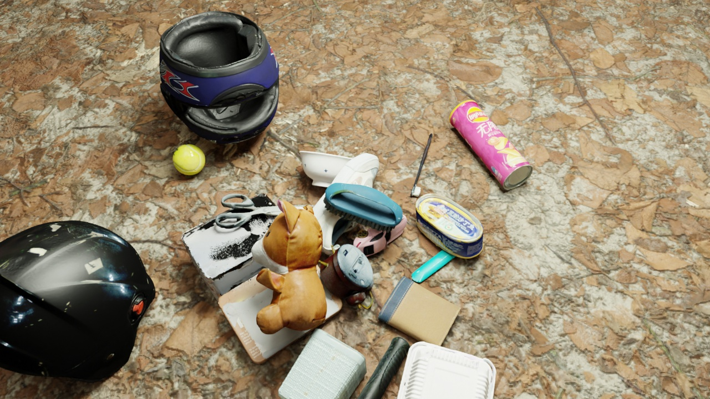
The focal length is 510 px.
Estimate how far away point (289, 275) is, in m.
0.722
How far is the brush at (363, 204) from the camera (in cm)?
88.7
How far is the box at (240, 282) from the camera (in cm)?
88.4
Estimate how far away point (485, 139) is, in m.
1.029
